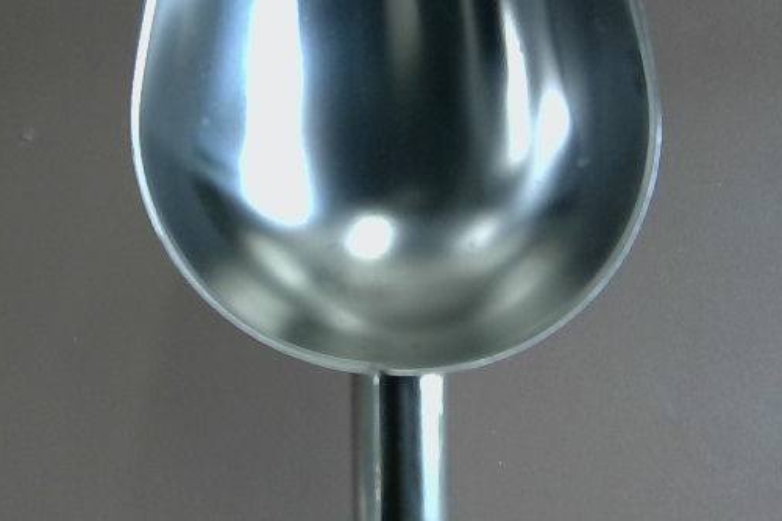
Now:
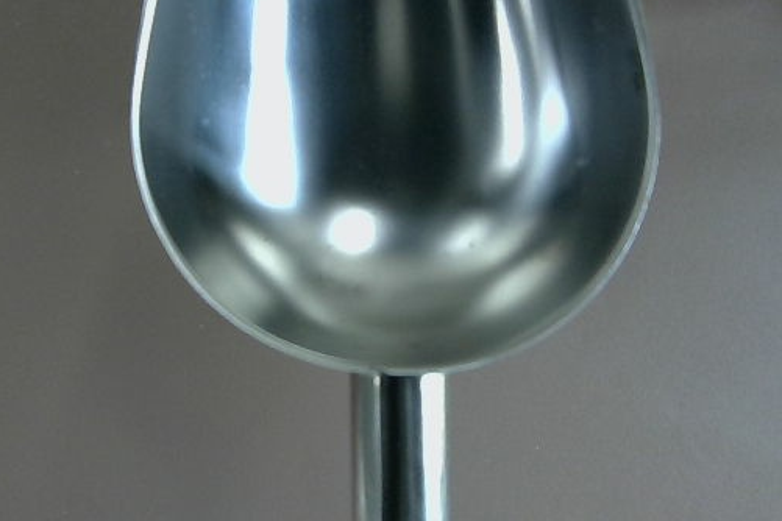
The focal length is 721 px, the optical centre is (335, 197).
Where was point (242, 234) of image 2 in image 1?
moved
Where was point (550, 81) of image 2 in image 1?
moved
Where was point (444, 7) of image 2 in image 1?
moved
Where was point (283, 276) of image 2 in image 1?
moved
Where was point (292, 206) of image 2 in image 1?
moved
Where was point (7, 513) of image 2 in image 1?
out of view
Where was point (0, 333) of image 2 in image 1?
out of view
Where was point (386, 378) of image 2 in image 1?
on the gripper
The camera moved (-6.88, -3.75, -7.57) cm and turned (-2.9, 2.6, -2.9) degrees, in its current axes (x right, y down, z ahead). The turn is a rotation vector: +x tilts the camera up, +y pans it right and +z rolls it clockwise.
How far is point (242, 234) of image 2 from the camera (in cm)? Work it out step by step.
In image 1: it moved, so can't triangulate
Depth by eye ≈ 14.5 cm
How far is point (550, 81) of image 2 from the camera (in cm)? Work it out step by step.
In image 1: it moved, so can't triangulate
Depth by eye ≈ 15.1 cm
